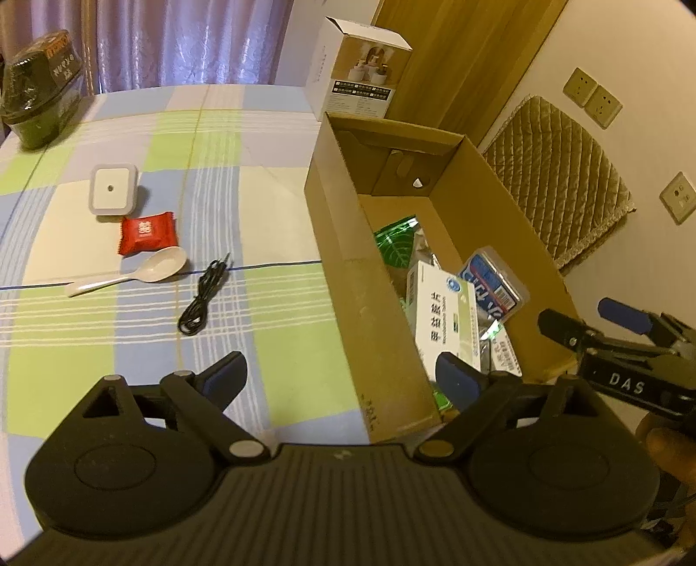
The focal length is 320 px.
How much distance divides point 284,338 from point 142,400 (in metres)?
0.239

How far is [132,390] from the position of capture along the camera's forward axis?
81mm

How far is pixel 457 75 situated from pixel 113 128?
2.571 ft

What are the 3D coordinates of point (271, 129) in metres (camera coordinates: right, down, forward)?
(-0.120, -0.250, 0.500)

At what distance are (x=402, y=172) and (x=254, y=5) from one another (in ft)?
3.955

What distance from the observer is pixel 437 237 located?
46.5 centimetres

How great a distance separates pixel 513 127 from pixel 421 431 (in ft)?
2.790

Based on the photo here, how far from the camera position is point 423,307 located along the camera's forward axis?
28.0 centimetres

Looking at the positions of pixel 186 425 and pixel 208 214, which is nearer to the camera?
pixel 186 425

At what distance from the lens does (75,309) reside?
257 millimetres

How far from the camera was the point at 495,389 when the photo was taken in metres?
0.086

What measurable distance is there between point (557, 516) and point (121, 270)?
38.9cm

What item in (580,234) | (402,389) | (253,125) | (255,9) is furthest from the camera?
(255,9)

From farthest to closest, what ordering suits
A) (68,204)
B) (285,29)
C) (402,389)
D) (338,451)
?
1. (285,29)
2. (68,204)
3. (402,389)
4. (338,451)

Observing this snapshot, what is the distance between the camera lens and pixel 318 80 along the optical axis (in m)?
0.521

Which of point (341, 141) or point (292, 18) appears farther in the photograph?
point (292, 18)

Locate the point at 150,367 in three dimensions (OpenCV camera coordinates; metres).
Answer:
(-0.180, 0.084, 0.260)

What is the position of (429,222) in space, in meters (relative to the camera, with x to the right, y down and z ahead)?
(0.132, -0.084, 0.477)

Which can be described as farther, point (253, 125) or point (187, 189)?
point (253, 125)

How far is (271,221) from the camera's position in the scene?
0.396m

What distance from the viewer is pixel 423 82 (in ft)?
2.247

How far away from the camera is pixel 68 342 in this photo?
238 millimetres

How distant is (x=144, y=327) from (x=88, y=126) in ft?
1.380
